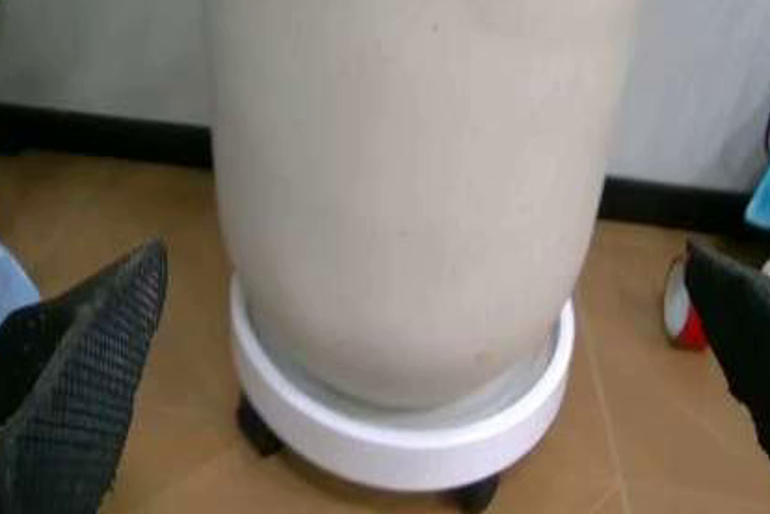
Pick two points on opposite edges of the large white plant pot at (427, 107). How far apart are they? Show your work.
True size ≈ 33.1 cm
Edge pixels: (214, 107), (614, 107)
Size in the image = 614 - 214 = 400 px
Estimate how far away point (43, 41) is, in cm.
105.2
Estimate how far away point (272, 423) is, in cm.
60.7
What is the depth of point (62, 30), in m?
1.040
